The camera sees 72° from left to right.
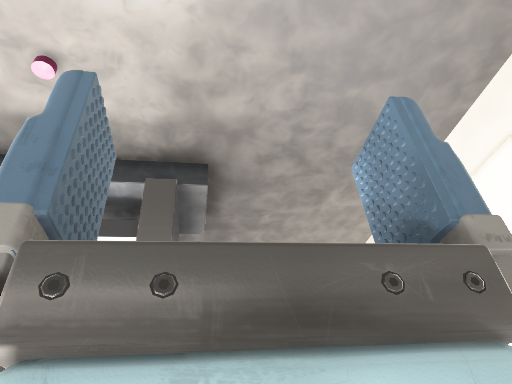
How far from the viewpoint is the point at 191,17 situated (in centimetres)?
41.2

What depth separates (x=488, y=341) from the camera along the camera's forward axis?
0.067 metres

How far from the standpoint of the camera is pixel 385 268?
0.070 meters

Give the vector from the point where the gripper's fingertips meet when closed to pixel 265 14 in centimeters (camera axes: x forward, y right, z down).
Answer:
(28.6, 1.5, -18.5)

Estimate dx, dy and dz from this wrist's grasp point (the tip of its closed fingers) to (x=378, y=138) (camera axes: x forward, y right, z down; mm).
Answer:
(-2, 48, 4)

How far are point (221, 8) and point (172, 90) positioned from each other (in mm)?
132

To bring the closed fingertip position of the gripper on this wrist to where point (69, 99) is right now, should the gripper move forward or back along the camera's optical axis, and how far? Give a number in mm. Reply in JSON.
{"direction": "back", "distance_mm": 33}

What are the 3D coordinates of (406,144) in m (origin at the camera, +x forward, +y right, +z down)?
(0.111, 0.047, -0.015)

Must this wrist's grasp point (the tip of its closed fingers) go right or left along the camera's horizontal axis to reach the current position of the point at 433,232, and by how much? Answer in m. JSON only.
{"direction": "right", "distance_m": 0.052}

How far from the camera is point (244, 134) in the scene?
56.3 centimetres

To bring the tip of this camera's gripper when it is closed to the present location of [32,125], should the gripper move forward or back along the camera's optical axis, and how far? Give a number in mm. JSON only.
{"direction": "back", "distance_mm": 40}

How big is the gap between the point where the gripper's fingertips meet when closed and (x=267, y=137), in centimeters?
44.8

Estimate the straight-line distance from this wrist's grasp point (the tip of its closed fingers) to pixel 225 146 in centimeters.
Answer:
45.7

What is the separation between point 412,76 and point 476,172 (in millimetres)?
1999

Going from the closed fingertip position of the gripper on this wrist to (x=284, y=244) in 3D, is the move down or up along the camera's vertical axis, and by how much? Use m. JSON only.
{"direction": "down", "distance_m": 0.034}

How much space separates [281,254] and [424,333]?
0.095 ft

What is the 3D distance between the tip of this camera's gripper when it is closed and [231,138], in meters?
0.445

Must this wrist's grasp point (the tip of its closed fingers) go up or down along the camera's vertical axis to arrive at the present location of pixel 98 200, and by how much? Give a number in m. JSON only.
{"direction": "down", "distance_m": 0.026}

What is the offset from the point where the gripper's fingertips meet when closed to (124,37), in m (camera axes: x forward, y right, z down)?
(0.296, -0.154, -0.162)

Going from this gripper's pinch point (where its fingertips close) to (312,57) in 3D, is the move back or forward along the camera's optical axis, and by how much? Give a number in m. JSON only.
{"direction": "forward", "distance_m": 0.335}
